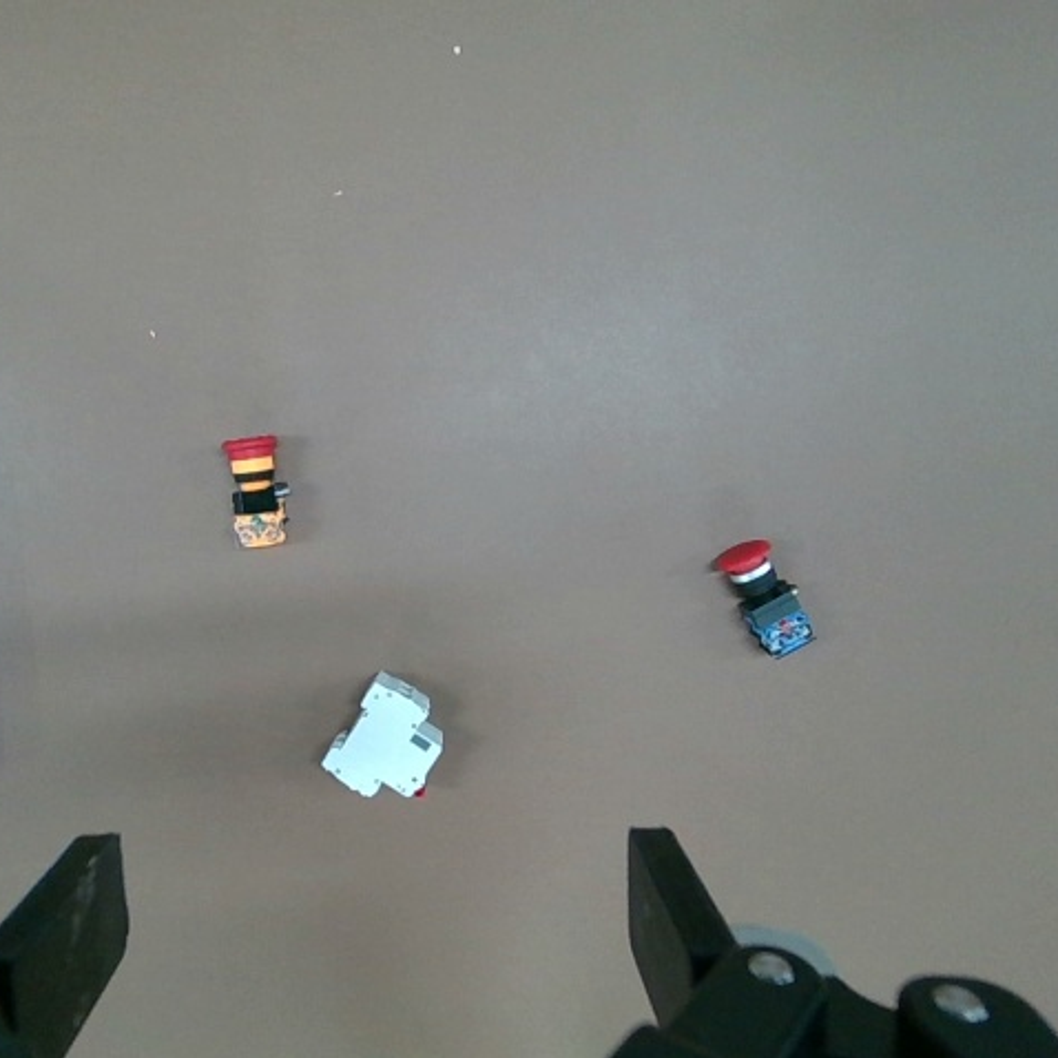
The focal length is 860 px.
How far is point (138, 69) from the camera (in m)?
0.60
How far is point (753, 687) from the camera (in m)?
0.62
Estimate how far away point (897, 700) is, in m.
0.62
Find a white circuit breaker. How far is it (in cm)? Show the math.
Location: (384, 742)
Edges: (360, 793), (423, 694)
Size in pixels = √((423 - 360)² + (793 - 694)²) = 117 px
Actual size ≈ 8.3 cm
Depth = focal length · actual size / size in pixels = 860 · 8.3 / 117 = 61.0 cm
